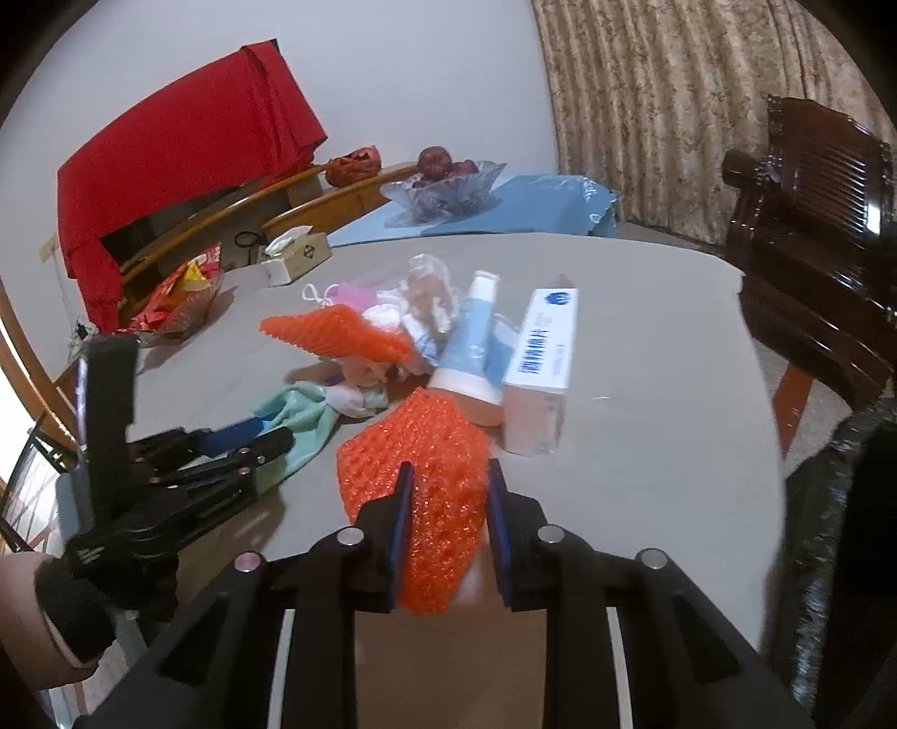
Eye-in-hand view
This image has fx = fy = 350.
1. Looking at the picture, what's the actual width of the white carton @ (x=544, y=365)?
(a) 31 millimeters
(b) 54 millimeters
(a)
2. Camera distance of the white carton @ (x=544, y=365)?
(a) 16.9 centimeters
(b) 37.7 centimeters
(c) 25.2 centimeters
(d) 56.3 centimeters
(a)
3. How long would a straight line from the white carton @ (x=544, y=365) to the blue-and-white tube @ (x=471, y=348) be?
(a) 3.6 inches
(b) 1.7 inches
(b)
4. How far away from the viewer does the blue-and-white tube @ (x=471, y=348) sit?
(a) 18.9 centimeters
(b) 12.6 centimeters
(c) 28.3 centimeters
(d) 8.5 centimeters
(a)
